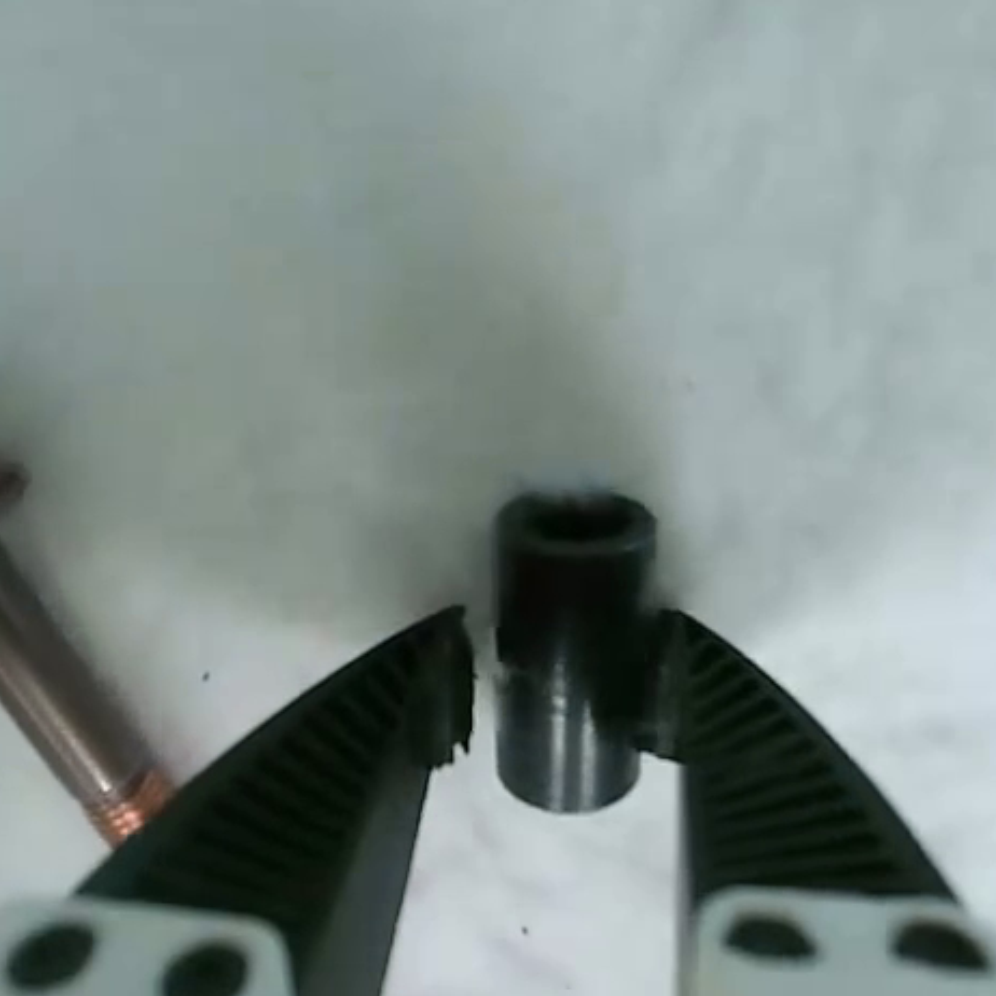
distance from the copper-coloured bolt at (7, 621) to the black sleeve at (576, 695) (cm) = 6.3
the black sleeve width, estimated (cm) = 1.6
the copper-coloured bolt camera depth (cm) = 10.8
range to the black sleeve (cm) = 10.9
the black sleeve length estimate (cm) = 3.7
